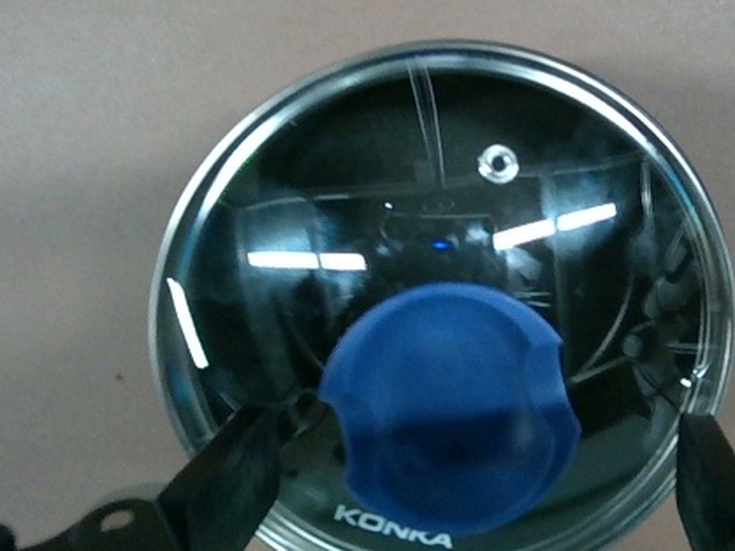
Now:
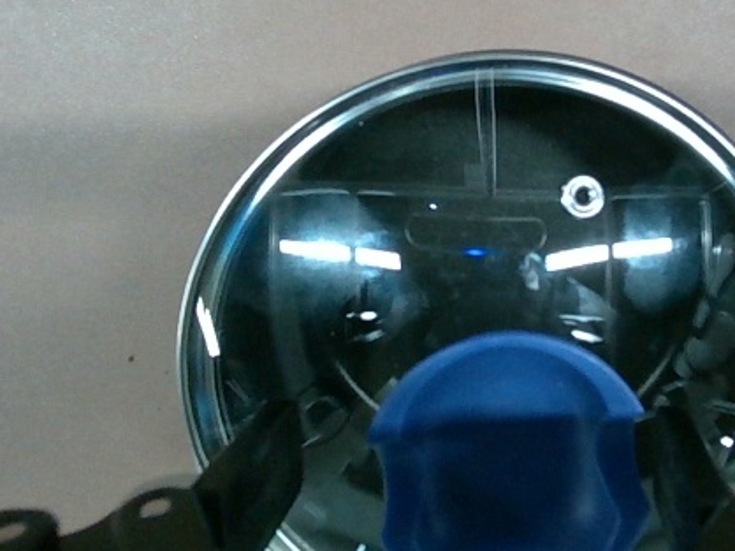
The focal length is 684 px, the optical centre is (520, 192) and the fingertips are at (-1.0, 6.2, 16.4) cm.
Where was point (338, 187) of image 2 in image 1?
[295, 195]
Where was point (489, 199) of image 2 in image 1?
[439, 190]
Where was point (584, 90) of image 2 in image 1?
[503, 71]
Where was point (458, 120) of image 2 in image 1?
[400, 117]
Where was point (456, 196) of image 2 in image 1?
[407, 191]
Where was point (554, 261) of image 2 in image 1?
[502, 240]
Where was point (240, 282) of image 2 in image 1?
[215, 294]
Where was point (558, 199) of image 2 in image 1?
[480, 172]
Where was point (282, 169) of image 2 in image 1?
[231, 170]
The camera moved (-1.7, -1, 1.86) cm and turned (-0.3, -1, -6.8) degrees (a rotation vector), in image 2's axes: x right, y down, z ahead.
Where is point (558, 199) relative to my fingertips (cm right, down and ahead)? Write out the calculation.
In image 1: (480, 172)
Lens distortion: small
With the camera's turn undone = (480, 172) rotated by (0.3, 1, 6.8) degrees = (495, 165)
Shift in x = 495 - 558 = -63 px
Pixels from centre = 495 - 520 = -25 px
Depth = (focal length * move right - pixels from centre * move ahead) / shift = (684 * (-1.7) - (-25) * 1.86) / (-63) = (-1162.8 - (-46.5)) / (-63) = -1116.3 / (-63) = 17.7 cm
Right of the camera = (x - centre x) * depth / focal length = (558 - 520) * 17.7 / 684 = 1.0 cm
Down from the camera = (y - centre y) * depth / focal length = (199 - 192) * 17.7 / 684 = 0.2 cm
Offset = (right, down, depth) - fingertips = (1.0, 0.2, 17.7) - (-1.0, 6.2, 16.4) = (2.0, -6.0, 1.3) cm
Between the fingers? no
